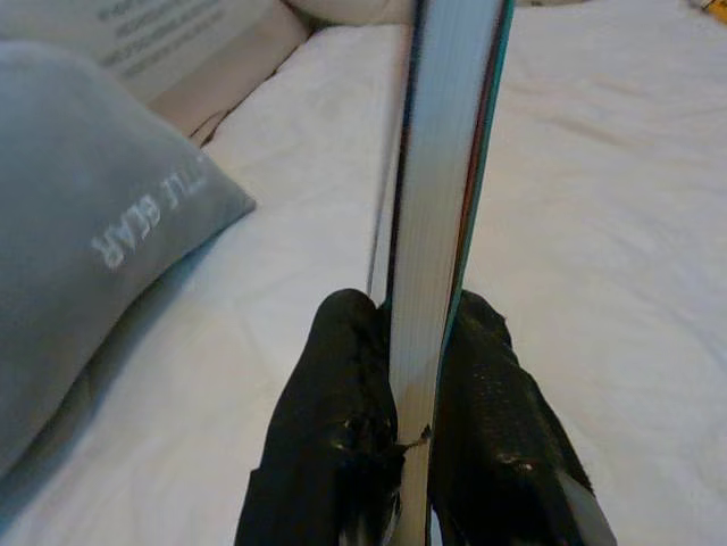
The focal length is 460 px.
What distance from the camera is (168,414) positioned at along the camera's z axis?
0.294 meters

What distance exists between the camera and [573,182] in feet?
1.406

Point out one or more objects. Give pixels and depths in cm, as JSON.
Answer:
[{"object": "thin glossy book", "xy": [445, 171], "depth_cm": 6.2}]

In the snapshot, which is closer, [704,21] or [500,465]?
[500,465]

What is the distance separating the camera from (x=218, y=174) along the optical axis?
1.361 feet

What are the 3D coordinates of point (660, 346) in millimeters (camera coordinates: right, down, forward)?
(184, 46, 285)

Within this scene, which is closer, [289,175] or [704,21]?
[289,175]

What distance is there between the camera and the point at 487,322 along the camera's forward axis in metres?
0.078

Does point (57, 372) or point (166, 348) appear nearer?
point (57, 372)

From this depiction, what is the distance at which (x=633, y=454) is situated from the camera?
0.240m

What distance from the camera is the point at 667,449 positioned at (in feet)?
0.785

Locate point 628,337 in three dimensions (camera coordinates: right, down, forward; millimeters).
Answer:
(168, 42, 293)

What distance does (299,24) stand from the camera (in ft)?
3.039

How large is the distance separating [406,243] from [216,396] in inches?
10.65

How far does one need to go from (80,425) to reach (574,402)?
1.007 ft

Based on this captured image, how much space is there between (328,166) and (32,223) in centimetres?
30.6

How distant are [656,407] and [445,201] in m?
0.260

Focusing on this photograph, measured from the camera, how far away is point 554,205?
1.331ft
